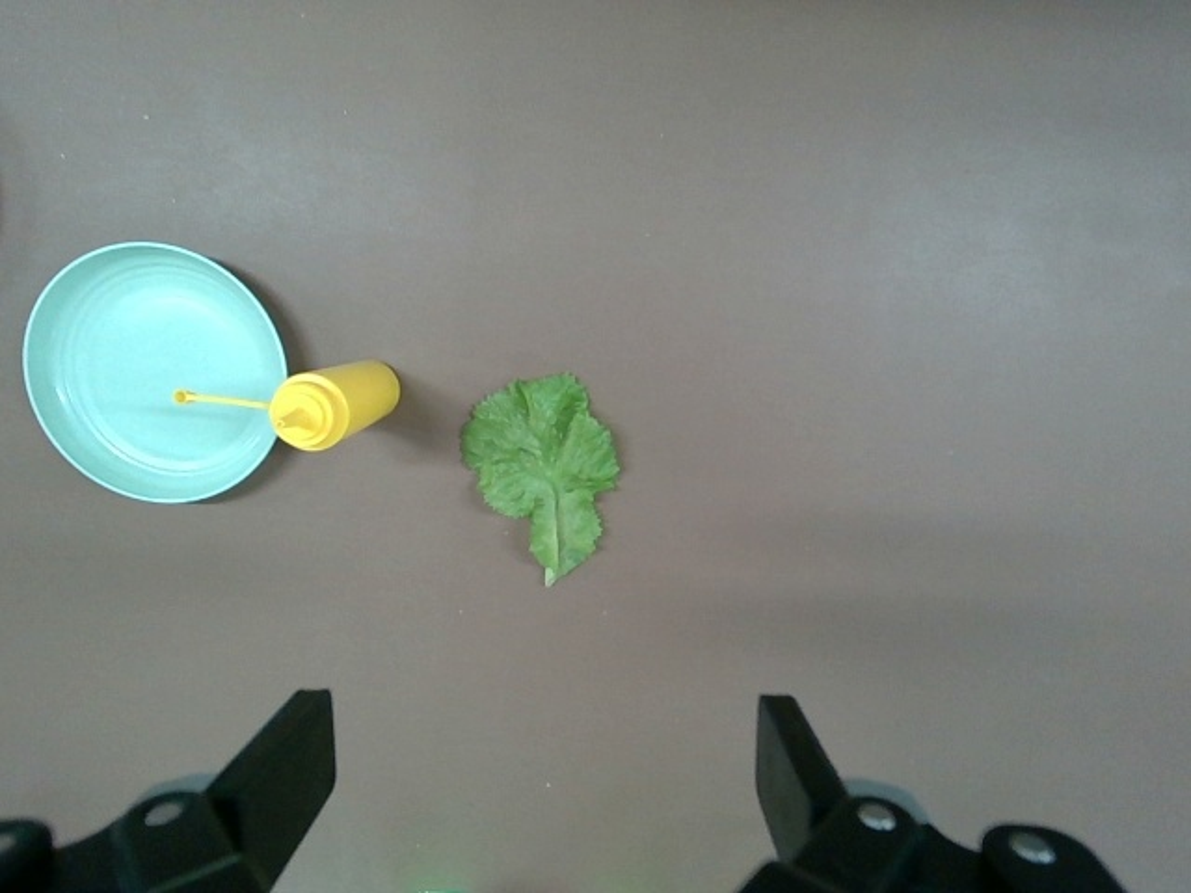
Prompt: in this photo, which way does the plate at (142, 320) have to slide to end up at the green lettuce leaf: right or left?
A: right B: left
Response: A: right

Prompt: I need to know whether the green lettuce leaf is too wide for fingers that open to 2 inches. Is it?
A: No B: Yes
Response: B: Yes

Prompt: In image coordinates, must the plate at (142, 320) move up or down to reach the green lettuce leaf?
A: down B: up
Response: A: down

